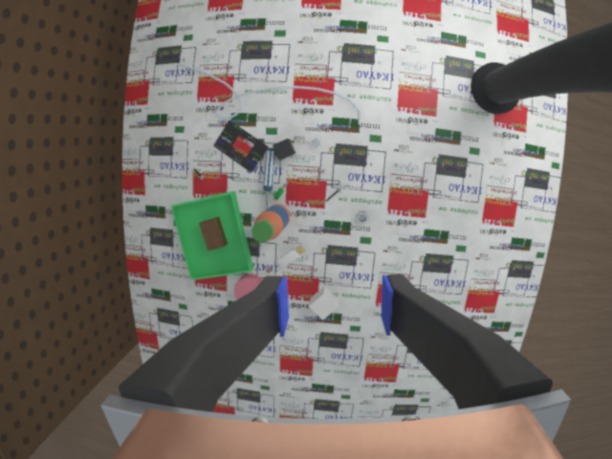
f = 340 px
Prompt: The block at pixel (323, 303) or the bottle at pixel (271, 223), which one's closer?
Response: The bottle

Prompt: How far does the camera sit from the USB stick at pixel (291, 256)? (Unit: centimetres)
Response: 58.8 cm

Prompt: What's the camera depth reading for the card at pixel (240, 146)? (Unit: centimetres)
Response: 56.4 cm

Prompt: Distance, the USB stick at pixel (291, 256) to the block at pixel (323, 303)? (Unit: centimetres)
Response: 9.8 cm

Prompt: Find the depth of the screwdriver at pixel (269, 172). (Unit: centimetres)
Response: 55.3 cm

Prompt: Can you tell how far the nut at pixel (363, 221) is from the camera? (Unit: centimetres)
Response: 55.9 cm

